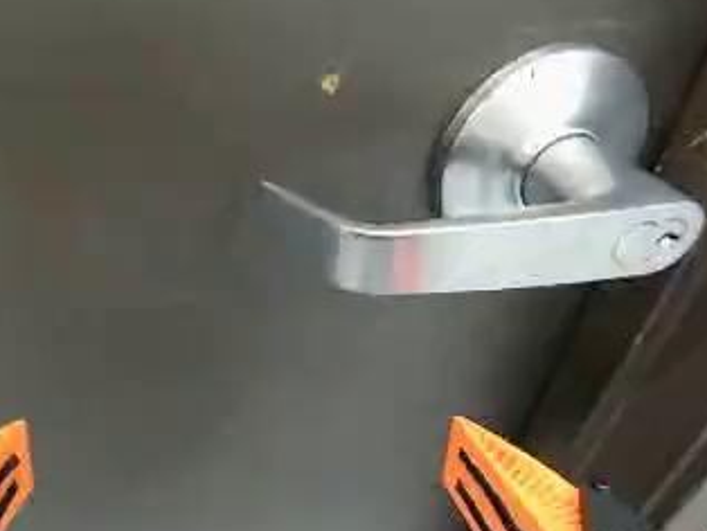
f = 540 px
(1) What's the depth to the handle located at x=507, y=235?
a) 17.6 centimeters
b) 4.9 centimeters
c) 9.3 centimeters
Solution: a) 17.6 centimeters
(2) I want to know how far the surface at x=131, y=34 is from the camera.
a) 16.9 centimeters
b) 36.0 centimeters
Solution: a) 16.9 centimeters
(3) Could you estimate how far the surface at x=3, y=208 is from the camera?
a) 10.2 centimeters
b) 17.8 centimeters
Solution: b) 17.8 centimeters
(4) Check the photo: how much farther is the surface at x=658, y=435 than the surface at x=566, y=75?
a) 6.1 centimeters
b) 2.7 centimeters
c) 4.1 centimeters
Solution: a) 6.1 centimeters
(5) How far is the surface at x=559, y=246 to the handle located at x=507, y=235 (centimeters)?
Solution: 1.9 centimeters.
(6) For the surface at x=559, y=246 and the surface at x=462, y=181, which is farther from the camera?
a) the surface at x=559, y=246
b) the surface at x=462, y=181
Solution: b) the surface at x=462, y=181
